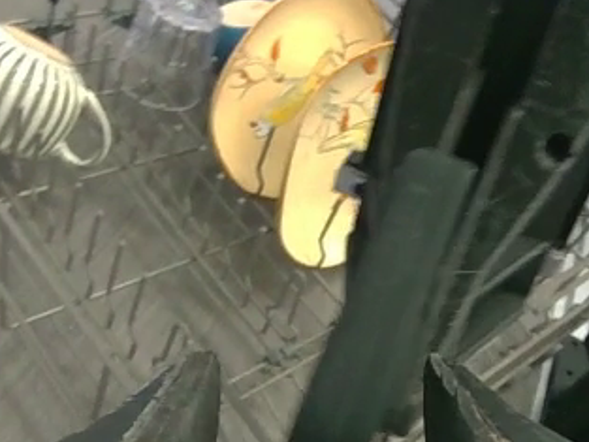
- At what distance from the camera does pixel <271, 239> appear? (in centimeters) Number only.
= 68.3
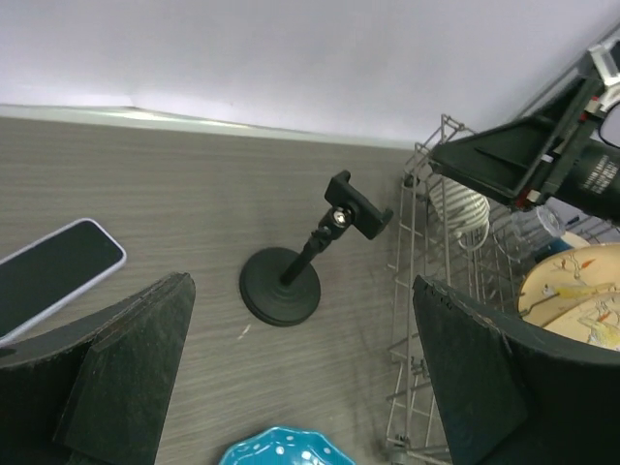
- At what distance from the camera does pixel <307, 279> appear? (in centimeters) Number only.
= 52.3
